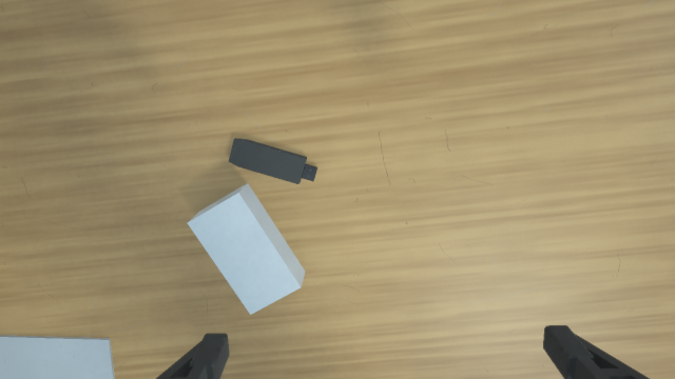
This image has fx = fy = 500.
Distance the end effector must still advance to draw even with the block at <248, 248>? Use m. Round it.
0.11 metres.
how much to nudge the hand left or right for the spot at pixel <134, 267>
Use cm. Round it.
Left 13 centimetres.
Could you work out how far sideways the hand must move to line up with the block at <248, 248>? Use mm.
Left 63 millimetres.
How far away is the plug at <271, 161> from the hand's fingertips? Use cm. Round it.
14 centimetres.
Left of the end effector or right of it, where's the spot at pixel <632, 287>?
Right.
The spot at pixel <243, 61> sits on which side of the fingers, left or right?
Left.
